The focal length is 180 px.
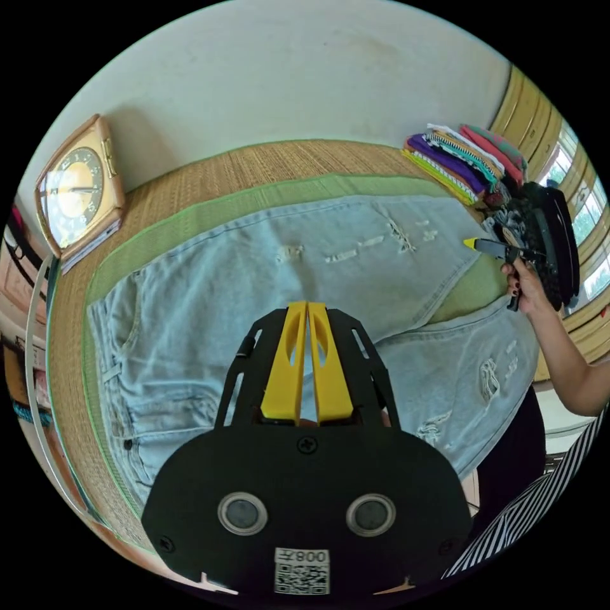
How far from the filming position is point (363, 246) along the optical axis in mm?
343

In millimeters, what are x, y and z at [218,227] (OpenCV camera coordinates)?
(-185, -170, 317)

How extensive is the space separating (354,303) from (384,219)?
257 mm

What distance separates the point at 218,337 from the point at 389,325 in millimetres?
272

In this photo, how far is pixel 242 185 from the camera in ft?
1.31

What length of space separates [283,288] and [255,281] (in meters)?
0.05

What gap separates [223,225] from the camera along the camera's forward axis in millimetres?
321

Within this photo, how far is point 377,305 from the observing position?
0.967 feet

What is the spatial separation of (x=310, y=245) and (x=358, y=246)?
9.8 cm

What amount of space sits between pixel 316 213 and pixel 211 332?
0.32 meters

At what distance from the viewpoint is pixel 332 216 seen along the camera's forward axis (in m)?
0.36

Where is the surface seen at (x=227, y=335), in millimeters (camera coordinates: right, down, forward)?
(-122, 36, 251)

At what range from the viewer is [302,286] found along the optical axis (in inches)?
11.53

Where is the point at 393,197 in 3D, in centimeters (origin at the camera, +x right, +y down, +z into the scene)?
(25.3, -34.1, 44.0)

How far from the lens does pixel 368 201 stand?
1.339 feet

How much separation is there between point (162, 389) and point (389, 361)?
0.36m

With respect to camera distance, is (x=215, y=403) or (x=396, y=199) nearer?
(x=215, y=403)

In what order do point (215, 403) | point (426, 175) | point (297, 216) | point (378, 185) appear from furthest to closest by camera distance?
point (426, 175) → point (378, 185) → point (297, 216) → point (215, 403)

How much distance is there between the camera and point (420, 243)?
37.4 centimetres

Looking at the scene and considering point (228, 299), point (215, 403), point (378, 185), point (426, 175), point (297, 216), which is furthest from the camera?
point (426, 175)

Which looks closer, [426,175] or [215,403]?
[215,403]

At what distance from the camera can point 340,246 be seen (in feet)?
1.10

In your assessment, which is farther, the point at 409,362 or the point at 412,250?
the point at 412,250
